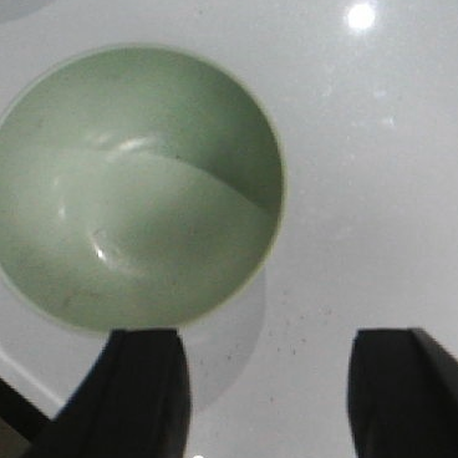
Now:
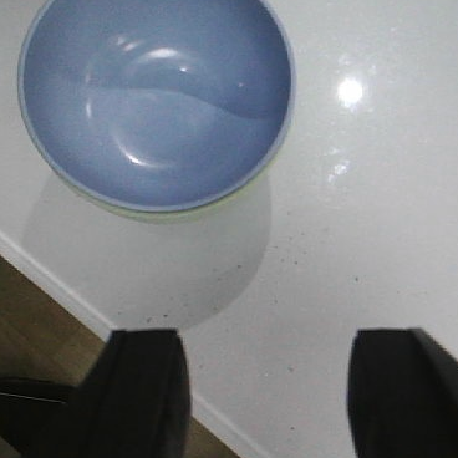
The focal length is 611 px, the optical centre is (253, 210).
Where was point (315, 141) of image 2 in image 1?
[316, 202]
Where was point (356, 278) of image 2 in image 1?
hidden
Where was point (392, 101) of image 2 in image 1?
[407, 150]
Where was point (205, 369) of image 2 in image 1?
out of view
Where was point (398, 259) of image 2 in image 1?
hidden
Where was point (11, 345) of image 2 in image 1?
hidden
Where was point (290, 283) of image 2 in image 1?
[288, 378]
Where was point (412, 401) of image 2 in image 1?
on the gripper
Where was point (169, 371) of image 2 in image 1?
on the gripper
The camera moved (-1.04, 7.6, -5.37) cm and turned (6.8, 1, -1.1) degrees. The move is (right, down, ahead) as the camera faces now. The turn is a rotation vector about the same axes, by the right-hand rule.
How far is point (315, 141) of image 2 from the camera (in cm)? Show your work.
Same point in image 1: (316, 202)
Lens distortion: small
Without the rotation = (316, 202) rotated by (-6.8, -1, 1.1) degrees = (305, 276)
Parallax in y = 276 - 141 = 135 px
Pixels from centre = 276 - 210 = 66 px
Depth = (focal length * move down - pixels from centre * move ahead) / parallax = (611 * 7.6 - 66 * (-5.37)) / 135 = (4643.6 - (-354.42)) / 135 = 4998.02 / 135 = 37.0 cm
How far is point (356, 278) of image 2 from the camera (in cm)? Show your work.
Same point in image 1: hidden, so can't triangulate
Estimated depth: about 34.1 cm
